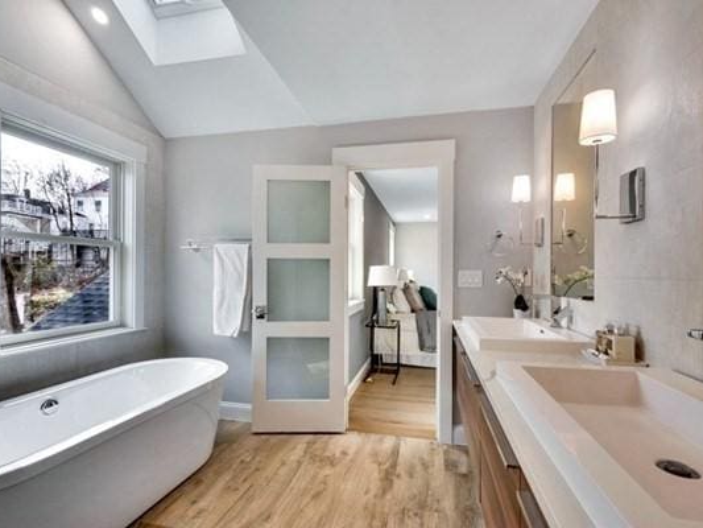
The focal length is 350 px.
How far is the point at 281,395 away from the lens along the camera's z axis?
268 centimetres

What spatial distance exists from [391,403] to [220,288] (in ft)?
5.82

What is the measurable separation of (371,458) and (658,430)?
5.76ft

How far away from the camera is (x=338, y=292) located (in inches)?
102

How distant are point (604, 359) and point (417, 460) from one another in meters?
1.46

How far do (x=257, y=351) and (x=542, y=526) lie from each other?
227 cm

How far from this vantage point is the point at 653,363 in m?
1.11

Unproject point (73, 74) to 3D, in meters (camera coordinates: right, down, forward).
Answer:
(-1.77, -1.21, 2.27)

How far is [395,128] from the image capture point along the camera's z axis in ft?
8.41

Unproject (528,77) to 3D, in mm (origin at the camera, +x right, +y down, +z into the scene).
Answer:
(1060, -1118, 2059)

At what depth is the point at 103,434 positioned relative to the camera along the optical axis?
1.47 m

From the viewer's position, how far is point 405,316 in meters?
4.30

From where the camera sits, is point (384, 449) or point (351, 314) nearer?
point (384, 449)

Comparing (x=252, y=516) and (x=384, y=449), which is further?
(x=384, y=449)

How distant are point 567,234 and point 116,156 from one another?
3.05m

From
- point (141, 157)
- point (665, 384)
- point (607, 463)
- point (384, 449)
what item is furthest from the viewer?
point (141, 157)

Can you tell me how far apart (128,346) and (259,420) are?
113cm

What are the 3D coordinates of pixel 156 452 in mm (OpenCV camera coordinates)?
(-964, 930, 1751)

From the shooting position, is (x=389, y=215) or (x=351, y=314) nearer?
(x=351, y=314)

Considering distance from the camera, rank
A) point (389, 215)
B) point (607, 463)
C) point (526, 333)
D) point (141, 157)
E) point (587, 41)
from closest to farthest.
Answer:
point (607, 463) < point (587, 41) < point (526, 333) < point (141, 157) < point (389, 215)

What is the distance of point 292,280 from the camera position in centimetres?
270

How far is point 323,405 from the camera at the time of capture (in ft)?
8.48

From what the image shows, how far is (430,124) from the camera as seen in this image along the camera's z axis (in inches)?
98.7
